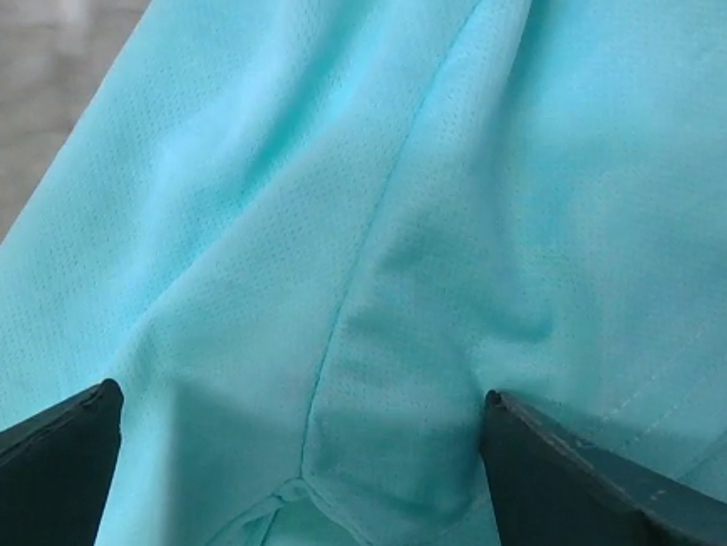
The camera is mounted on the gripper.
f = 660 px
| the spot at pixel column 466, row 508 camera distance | 14 cm |
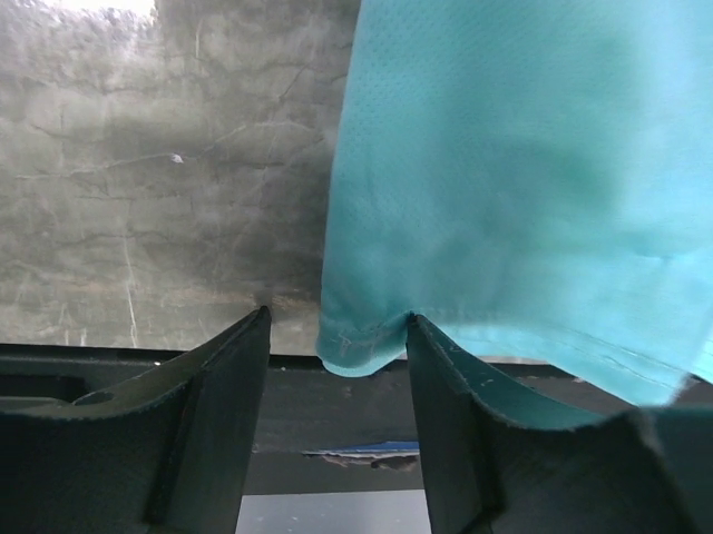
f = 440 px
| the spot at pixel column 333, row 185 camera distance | 12 cm |
